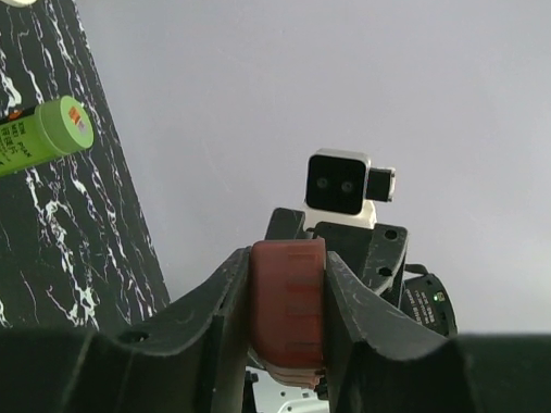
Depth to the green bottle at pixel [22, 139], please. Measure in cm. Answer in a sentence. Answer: The depth is 37.0 cm.
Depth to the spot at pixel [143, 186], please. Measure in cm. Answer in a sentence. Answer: The depth is 79.6 cm.
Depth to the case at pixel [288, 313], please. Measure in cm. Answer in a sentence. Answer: The depth is 11.6 cm.
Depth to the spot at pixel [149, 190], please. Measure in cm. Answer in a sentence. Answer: The depth is 80.5 cm.
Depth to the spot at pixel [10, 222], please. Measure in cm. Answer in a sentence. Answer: The depth is 42.2 cm.
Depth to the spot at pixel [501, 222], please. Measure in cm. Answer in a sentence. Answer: The depth is 78.1 cm.
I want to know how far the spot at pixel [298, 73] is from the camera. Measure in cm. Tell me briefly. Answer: About 78.9 cm.
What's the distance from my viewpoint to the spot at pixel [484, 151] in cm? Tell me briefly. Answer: Roughly 77.5 cm.
